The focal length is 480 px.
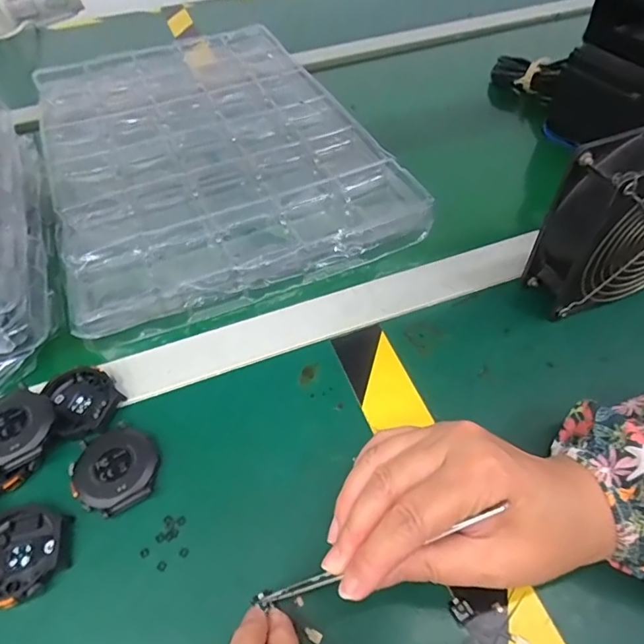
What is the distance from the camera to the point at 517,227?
2.151 ft

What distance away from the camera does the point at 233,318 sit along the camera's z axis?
1.298ft

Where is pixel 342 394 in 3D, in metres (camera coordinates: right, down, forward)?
(0.014, 0.049, 0.320)

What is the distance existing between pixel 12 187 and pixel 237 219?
0.609ft

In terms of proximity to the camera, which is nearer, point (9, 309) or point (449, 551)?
point (449, 551)

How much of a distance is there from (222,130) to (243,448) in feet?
1.219

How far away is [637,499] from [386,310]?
0.644 ft

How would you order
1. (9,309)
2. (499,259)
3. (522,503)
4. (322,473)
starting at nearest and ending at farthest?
(522,503) < (322,473) < (9,309) < (499,259)

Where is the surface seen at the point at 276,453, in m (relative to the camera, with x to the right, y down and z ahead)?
(-0.029, 0.082, 0.296)

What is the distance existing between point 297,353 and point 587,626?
222 mm

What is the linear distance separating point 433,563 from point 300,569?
82 millimetres

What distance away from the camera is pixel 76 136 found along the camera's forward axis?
52.3cm

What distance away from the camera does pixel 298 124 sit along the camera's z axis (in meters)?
0.552

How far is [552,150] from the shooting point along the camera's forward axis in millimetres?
537

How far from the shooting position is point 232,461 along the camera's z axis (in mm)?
293

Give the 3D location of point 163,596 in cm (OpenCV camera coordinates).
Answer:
(-8.4, 14.6, 25.2)

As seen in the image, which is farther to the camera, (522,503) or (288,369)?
(288,369)

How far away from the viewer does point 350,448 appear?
296mm

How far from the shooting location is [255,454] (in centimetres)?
29.6

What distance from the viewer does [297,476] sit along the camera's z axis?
0.940ft

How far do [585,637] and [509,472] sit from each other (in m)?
0.107

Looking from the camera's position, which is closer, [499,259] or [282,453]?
[282,453]

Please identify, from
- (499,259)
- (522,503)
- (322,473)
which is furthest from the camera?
(499,259)
